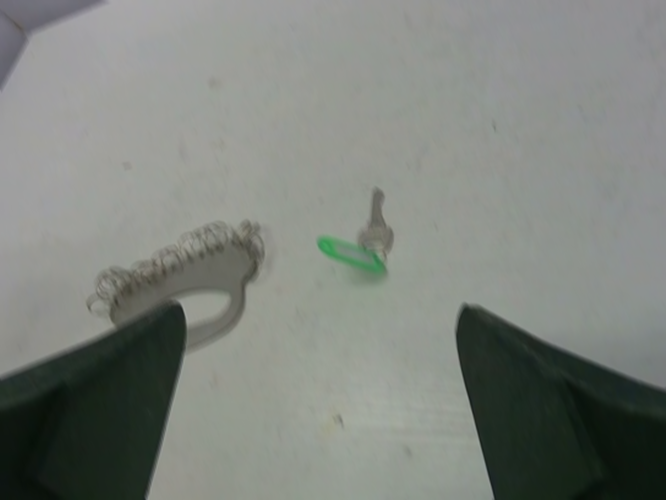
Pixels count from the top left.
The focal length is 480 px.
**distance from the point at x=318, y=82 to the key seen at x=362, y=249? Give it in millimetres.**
200

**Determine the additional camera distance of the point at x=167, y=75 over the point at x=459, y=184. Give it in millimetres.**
242

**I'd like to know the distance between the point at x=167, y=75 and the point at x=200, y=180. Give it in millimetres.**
201

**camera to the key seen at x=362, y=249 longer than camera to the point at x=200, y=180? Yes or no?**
no

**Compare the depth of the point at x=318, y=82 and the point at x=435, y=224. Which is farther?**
point at x=318, y=82

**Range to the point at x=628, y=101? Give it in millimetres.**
303

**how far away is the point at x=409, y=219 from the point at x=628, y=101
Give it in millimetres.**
155

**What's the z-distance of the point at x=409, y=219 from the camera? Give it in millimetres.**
331

